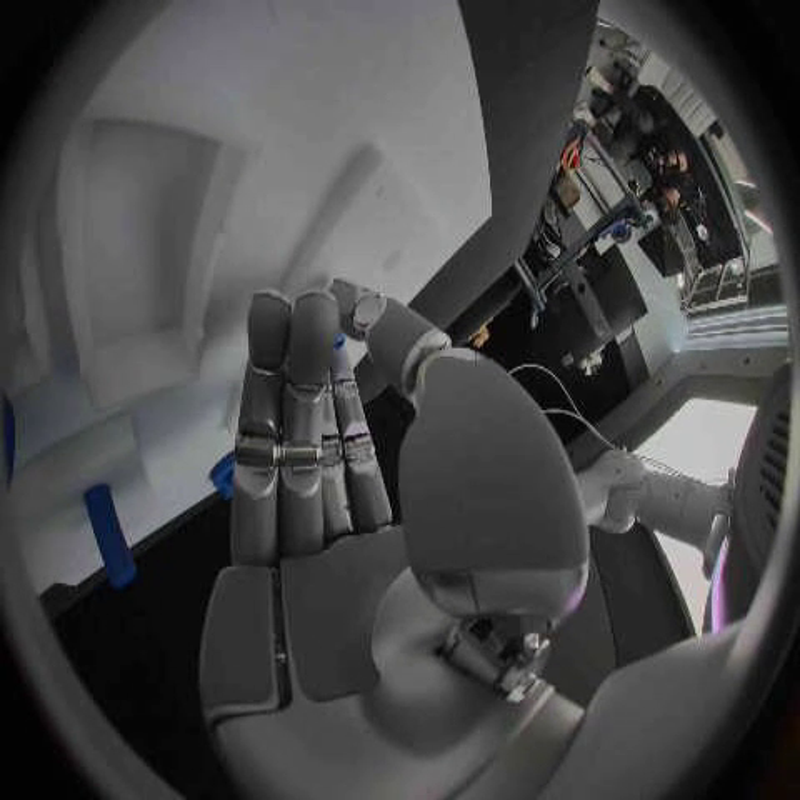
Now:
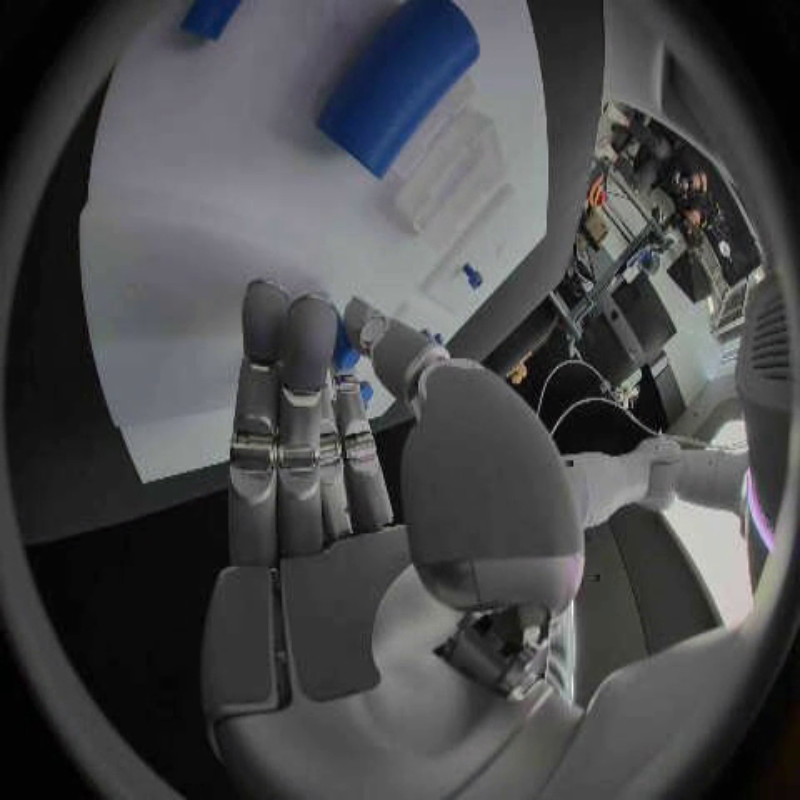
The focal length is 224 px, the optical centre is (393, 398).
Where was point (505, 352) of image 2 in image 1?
[467, 319]
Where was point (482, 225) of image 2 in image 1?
[323, 248]
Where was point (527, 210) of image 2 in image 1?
[446, 187]
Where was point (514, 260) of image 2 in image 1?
[439, 257]
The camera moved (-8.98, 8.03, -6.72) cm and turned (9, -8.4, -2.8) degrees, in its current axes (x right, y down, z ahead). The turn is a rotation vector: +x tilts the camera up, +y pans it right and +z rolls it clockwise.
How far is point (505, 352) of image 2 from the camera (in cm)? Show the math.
Same point in image 1: (467, 319)
Lens distortion: too large to triangulate
Estimated depth ≈ 140.6 cm
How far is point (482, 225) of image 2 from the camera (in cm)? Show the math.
Same point in image 1: (323, 248)
Lens distortion: too large to triangulate
Estimated depth ≈ 16.0 cm
